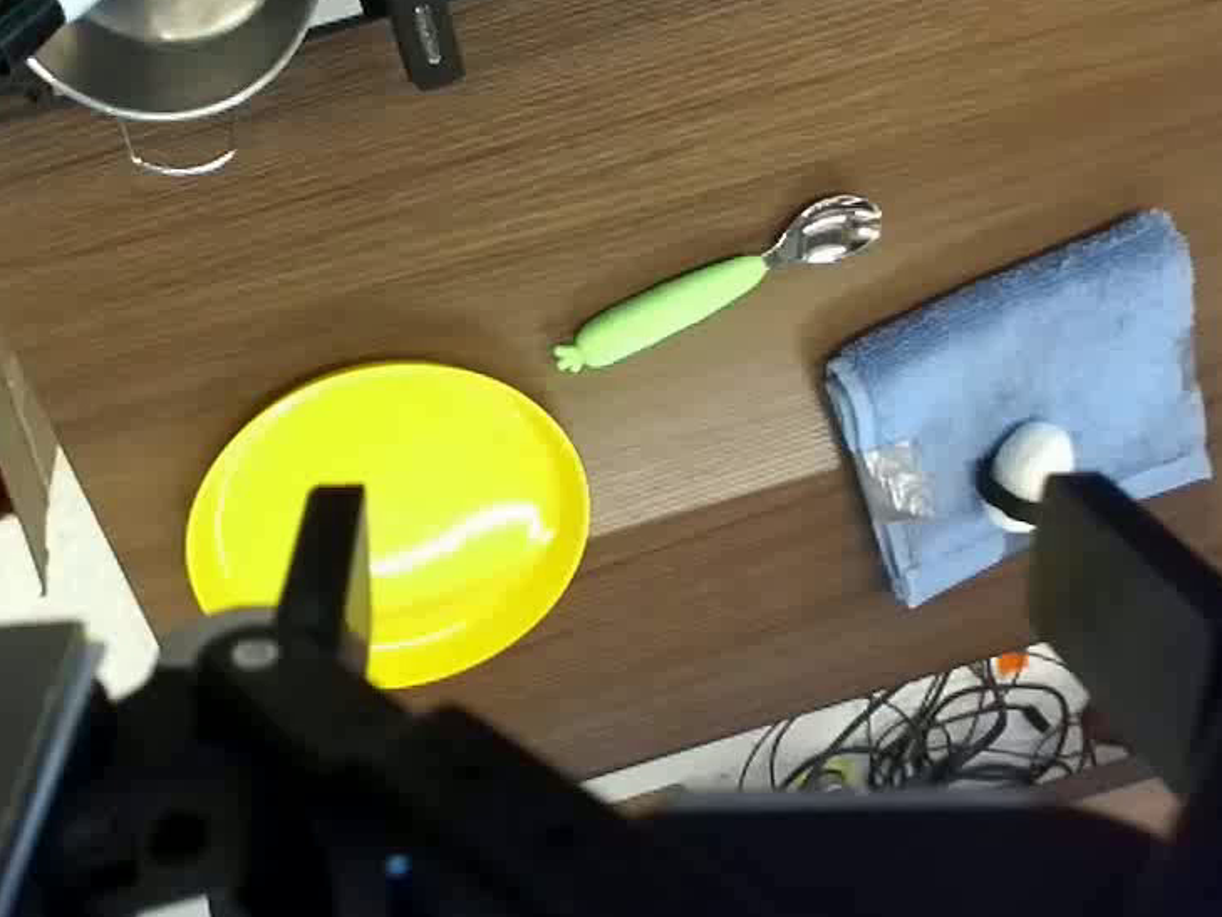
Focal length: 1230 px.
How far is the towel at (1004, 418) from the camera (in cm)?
58.6
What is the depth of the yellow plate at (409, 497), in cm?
59.8
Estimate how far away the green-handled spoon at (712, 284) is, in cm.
53.3
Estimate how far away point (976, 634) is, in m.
0.71
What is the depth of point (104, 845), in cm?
10.9
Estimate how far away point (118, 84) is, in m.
0.38
